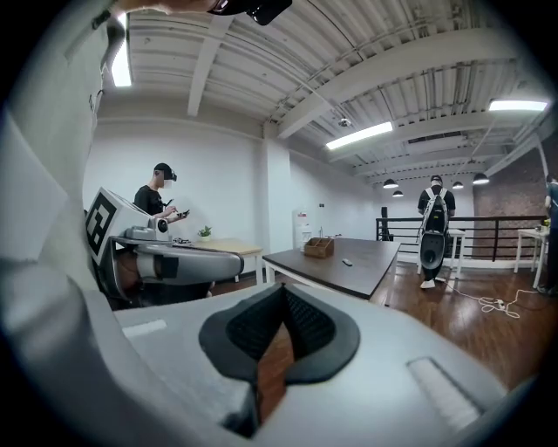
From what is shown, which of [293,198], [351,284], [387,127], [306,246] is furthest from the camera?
[293,198]

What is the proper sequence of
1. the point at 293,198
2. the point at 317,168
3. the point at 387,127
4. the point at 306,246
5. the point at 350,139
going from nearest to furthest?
the point at 306,246, the point at 387,127, the point at 350,139, the point at 293,198, the point at 317,168

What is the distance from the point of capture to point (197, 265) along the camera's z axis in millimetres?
100

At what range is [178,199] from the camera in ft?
5.422

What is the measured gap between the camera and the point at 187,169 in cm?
171.5

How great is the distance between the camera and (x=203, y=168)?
73.05 inches

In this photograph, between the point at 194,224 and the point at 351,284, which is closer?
the point at 351,284

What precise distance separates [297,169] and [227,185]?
5.677 feet

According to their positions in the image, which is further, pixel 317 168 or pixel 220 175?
pixel 317 168

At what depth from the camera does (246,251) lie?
1.246 m

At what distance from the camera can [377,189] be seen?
5.517m

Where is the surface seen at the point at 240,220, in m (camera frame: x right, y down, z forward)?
(-0.707, -0.003, 2.248)

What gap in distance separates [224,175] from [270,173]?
81.9cm

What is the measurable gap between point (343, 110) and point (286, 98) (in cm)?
109.0

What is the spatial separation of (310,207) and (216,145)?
248.6 centimetres

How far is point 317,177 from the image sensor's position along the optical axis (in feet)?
11.437

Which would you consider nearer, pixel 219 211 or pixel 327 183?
pixel 219 211

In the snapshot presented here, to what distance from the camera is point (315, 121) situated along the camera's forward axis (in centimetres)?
234.8

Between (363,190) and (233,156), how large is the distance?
5.671 m

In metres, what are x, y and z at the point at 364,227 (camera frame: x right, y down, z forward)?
(3.834, 0.311, 5.402)

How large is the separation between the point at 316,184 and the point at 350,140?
1563mm

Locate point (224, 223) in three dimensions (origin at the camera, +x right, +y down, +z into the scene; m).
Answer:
(-0.929, 0.055, 2.084)

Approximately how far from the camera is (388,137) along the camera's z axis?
2229 millimetres
